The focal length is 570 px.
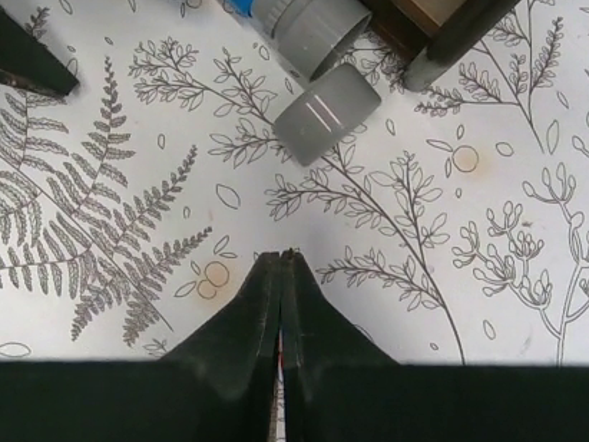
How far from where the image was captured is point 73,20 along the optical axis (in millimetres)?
190

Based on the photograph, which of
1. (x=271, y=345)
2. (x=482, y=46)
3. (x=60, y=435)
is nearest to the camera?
(x=60, y=435)

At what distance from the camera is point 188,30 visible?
0.625ft

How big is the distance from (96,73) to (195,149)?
0.142ft

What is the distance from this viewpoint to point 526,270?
194mm

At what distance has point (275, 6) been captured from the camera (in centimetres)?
16.3

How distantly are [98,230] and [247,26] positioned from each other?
0.09m

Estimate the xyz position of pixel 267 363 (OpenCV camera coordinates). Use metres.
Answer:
(-0.004, 0.020, 0.079)

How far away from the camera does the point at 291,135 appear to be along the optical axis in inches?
6.72

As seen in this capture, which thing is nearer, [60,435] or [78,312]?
[60,435]

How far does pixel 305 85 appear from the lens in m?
0.19

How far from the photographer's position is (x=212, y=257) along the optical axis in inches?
7.64

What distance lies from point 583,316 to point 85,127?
184 mm

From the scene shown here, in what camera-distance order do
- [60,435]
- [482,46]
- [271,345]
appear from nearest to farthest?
[60,435] < [271,345] < [482,46]

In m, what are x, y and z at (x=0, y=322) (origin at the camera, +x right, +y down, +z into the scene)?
(-0.102, 0.035, 0.195)

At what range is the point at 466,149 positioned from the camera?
0.19 metres

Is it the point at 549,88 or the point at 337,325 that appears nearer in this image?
the point at 337,325

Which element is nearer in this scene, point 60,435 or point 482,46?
point 60,435

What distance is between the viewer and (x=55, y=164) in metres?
0.19

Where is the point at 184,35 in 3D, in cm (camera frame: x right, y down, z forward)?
(-3.8, -6.4, 19.1)

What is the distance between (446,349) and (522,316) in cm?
2.8

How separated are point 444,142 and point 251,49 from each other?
0.07m
